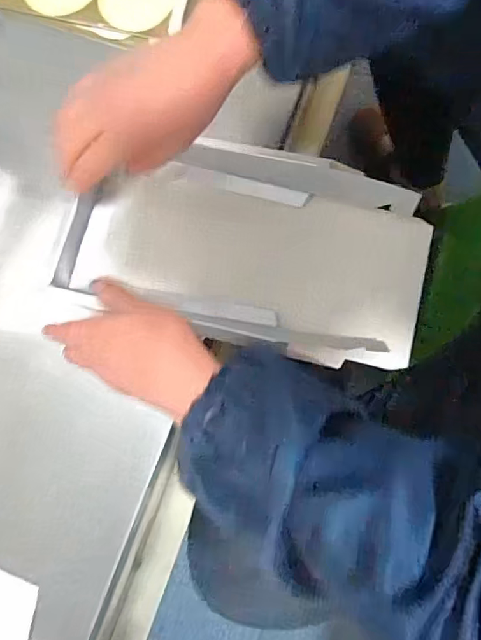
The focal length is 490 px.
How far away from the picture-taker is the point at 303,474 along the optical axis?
29.3 cm

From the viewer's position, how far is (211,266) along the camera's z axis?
447 millimetres

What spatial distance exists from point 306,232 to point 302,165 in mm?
71

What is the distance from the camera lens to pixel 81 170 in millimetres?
325

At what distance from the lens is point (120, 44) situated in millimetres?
459

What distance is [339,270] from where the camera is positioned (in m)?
0.446

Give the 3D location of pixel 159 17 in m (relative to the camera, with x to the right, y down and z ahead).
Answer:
(-0.080, -0.308, 0.446)

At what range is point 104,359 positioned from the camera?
344mm

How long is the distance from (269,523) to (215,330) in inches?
5.82

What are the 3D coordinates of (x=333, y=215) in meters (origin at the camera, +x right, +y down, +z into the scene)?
(0.089, -0.104, 0.438)

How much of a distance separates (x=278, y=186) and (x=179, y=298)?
0.135m

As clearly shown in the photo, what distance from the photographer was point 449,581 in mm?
266

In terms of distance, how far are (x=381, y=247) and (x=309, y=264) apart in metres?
0.069

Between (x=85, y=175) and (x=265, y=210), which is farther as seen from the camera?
(x=265, y=210)

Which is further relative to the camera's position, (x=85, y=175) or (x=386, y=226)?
(x=386, y=226)

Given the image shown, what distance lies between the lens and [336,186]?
409 mm

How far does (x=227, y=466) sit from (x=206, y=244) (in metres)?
0.216

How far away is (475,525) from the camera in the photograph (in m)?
0.278

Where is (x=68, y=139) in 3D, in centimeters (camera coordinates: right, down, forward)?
(-11.4, -12.7, 32.1)

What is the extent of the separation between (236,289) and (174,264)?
2.42 inches
